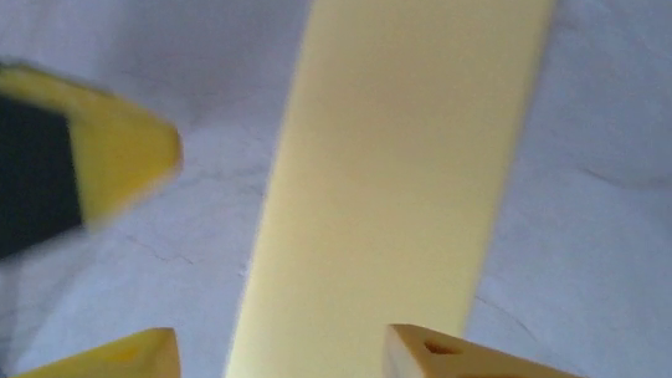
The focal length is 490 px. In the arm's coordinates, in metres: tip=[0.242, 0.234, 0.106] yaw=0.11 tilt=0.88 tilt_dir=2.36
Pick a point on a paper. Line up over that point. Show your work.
Paper: pixel (414, 81)
Where the gripper would land: (448, 309)
Error right in the image ~ -0.006 m
Error up in the image ~ 0.083 m
Image right, in the arm's axes = (cos(yaw), sin(yaw)) = (cos(0.11), sin(0.11)) = (0.994, 0.110)
Image up, in the arm's axes = (-sin(yaw), cos(yaw)) = (-0.110, 0.994)
Move = error right * image right + error up * image up = -0.006 * (0.994, 0.110) + 0.083 * (-0.110, 0.994) = (-0.015, 0.082) m
Goal = tip + move = (0.242, 0.234) + (-0.015, 0.082) = (0.227, 0.316) m
Length of the move = sqrt((-0.015)**2 + 0.082**2) = 0.083 m
Lined up to begin with (within 0.02 m)? 0.083 >= 0.02, so no
